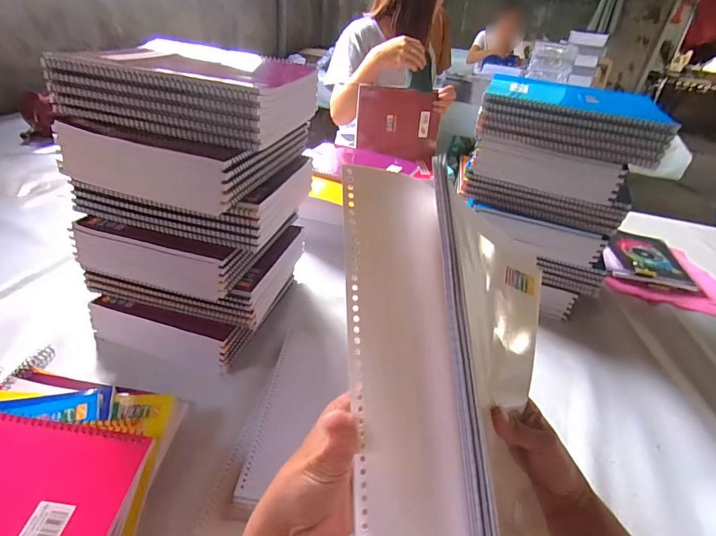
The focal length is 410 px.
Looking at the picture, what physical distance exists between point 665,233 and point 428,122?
67.7cm

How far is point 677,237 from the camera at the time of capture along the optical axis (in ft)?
3.317

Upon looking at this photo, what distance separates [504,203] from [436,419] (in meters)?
0.513

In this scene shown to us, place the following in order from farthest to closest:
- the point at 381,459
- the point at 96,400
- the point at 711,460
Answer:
the point at 711,460
the point at 96,400
the point at 381,459

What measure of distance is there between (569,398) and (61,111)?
73.6cm

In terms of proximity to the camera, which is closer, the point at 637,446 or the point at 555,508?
the point at 555,508

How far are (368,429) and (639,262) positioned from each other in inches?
33.71

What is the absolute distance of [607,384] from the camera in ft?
1.986

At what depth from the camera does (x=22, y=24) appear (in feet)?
4.233

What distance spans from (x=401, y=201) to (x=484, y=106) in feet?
1.270

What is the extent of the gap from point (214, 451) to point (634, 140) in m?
0.638

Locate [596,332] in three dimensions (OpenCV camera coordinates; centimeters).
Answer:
(40.3, 11.0, 69.3)

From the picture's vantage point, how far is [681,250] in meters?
0.944

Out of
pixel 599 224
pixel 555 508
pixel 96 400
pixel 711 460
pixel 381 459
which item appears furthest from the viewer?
pixel 599 224

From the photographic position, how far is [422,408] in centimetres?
23.6

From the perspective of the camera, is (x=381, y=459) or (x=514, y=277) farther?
(x=514, y=277)

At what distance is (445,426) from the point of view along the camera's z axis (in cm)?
23.3

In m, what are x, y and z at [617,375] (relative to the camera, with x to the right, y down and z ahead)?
(0.391, 0.162, 0.620)

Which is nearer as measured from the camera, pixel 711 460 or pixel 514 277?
pixel 514 277

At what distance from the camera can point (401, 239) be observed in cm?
27.7

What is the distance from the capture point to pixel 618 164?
1.819 feet

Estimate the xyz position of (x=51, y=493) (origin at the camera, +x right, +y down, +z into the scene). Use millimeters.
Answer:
(-247, 181, 330)

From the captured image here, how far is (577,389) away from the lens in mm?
599
